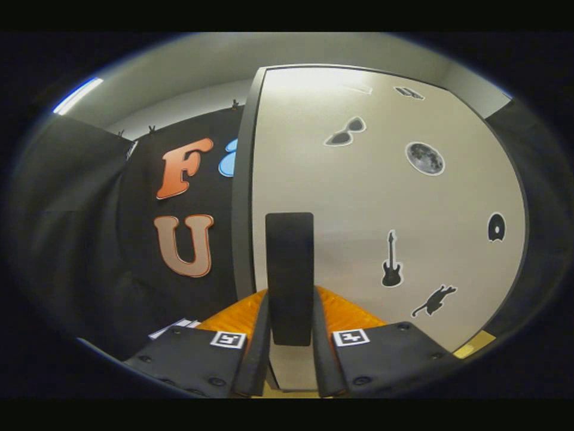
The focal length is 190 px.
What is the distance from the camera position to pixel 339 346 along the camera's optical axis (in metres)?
0.060

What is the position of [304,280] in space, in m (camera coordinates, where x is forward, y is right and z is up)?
(0.121, 0.012, -0.050)

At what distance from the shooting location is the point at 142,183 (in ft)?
2.625

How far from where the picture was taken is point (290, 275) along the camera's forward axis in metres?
0.123

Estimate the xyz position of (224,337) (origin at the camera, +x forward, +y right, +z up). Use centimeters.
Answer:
(6.7, -2.9, -6.4)

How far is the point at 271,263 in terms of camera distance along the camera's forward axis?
0.125 meters

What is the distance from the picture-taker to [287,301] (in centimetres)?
12.1

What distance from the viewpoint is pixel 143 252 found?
2.375ft

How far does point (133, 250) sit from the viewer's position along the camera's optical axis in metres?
0.727

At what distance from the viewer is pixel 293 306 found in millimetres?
120

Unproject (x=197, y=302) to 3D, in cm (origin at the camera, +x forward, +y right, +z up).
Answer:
(64.9, -37.1, -40.7)

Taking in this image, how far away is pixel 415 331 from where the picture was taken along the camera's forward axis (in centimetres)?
5.8
